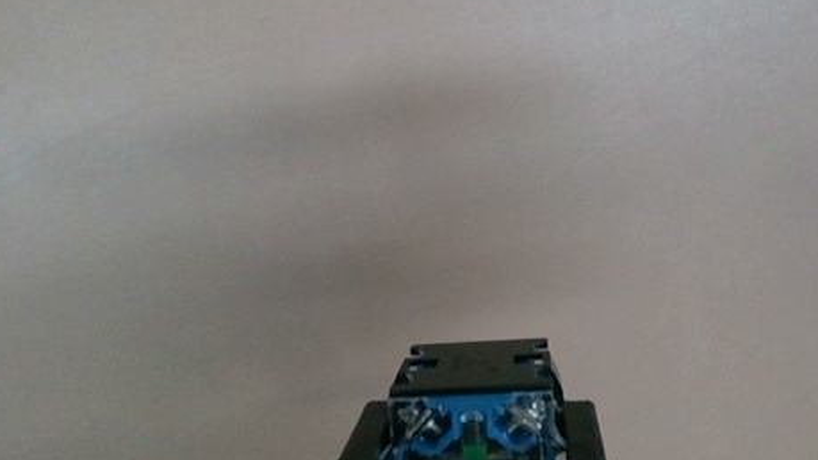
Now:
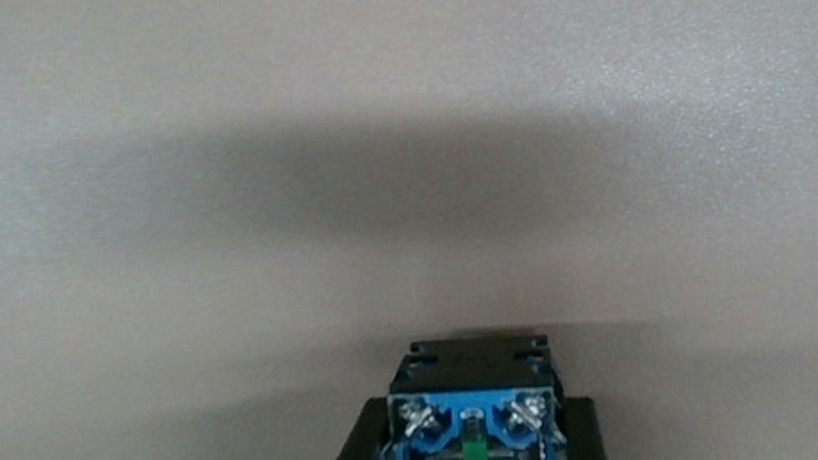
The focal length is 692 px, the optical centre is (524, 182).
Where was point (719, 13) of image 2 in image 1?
out of view
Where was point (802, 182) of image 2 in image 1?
out of view
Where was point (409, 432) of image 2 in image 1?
moved
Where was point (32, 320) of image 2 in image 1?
[479, 103]
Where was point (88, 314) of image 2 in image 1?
[506, 98]
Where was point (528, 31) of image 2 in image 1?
out of view
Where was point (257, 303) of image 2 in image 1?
[589, 85]
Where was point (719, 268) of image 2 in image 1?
[805, 51]
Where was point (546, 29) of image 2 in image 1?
out of view
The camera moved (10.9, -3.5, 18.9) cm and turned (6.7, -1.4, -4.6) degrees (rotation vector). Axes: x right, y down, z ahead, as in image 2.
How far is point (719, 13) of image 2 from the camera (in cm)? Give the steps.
In image 1: out of view, so can't triangulate
Estimated depth: about 16.1 cm
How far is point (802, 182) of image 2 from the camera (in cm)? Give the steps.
In image 1: out of view, so can't triangulate
Estimated depth: about 16.3 cm
